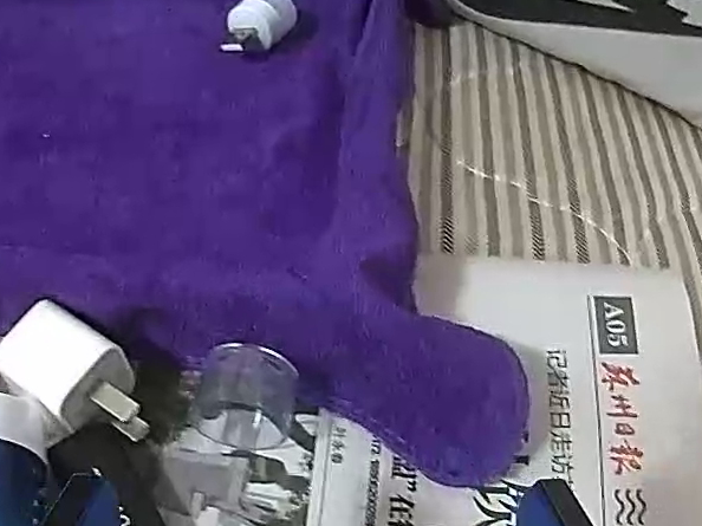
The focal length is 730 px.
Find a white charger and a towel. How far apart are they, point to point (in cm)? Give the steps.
White charger: at (51, 358), depth ≈ 18.6 cm
Towel: at (64, 140), depth ≈ 26.8 cm
Difference in the image plane ≈ 8.4 cm
Depth difference = 26.8 - 18.6 = 8.2 cm
Distance = √(difference in the image plane² + depth difference²) = √(8.4² + 8.2²) = 11.7 cm
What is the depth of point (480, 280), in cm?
22.6
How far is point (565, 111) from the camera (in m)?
0.284
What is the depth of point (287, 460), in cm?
19.6
